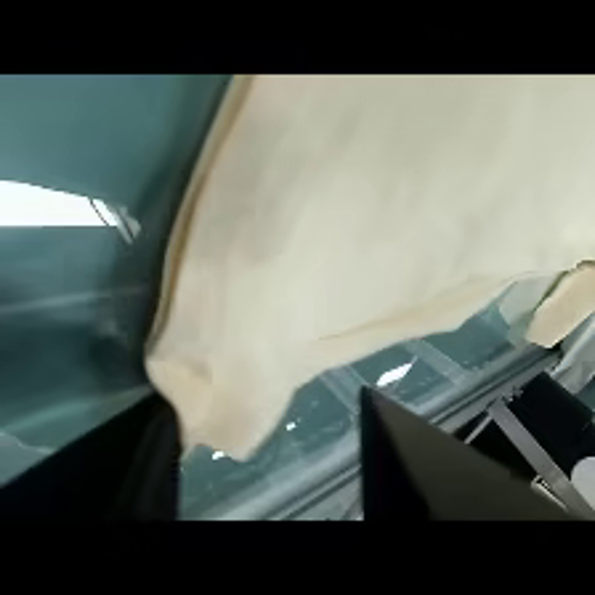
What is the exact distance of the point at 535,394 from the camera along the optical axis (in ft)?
2.27

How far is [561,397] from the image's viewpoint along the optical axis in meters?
0.69
